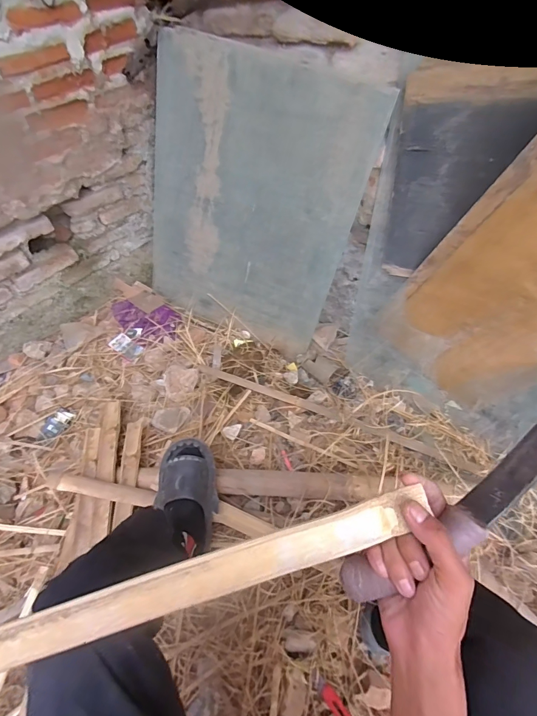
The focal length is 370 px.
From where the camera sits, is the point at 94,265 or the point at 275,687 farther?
the point at 94,265

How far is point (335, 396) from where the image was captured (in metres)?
1.096

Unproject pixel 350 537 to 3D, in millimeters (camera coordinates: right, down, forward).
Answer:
(71, 154, 320)

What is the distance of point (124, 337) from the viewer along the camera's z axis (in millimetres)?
1279

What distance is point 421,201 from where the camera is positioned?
0.833 meters

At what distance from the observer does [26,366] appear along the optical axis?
1.190 m

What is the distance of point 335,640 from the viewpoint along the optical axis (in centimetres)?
73.5

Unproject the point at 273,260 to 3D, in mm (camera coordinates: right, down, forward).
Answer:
(13, -287, 1093)

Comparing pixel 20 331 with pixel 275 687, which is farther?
pixel 20 331

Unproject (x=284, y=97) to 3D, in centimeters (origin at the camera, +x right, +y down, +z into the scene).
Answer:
(3.8, -61.3, 87.4)

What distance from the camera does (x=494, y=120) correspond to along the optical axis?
26.61 inches

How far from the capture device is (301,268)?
3.474 feet

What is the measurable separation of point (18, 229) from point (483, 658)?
1341 mm

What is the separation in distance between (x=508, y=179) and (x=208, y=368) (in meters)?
0.883

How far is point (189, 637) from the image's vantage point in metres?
0.775

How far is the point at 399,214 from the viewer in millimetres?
876

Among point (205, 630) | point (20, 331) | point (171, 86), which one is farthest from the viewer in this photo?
point (20, 331)

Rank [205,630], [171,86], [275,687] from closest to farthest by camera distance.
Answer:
[275,687] < [205,630] < [171,86]

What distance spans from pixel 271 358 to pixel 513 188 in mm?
751

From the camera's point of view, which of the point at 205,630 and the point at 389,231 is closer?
the point at 205,630

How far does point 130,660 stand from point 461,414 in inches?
37.09

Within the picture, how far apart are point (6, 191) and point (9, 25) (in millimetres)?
364

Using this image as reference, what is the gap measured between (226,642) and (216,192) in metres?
1.115
